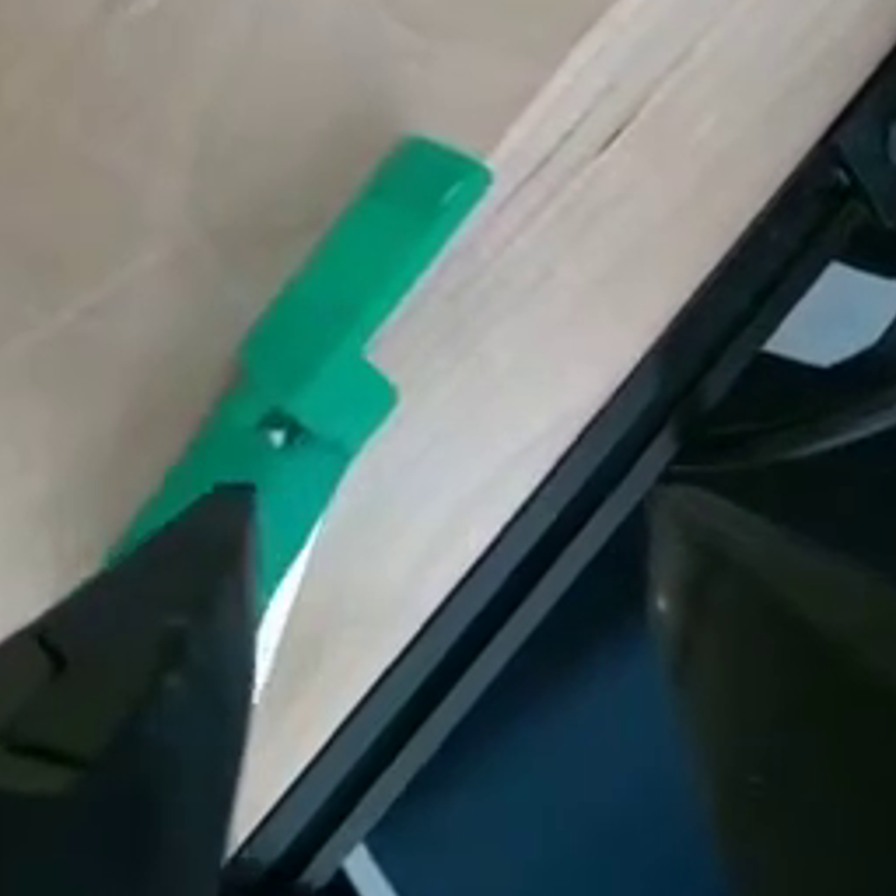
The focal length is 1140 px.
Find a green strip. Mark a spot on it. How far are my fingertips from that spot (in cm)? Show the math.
Where the fingertips would meet: pixel (447, 522), depth ≈ 11.0 cm
Green strip: pixel (334, 348), depth ≈ 12.2 cm
Ahead = object depth - fingertip depth = 12.2 - 11.0 = 1.2 cm
Right of the fingertips ≈ -1.1 cm
Down from the fingertips ≈ -1.6 cm
Distance = √(ahead² + right² + down²) = √(1.2² + (-1.1)² + (-1.6)²) = 2.3 cm
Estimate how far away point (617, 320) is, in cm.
16.0
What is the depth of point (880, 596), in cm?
8.0
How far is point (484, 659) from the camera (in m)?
0.175
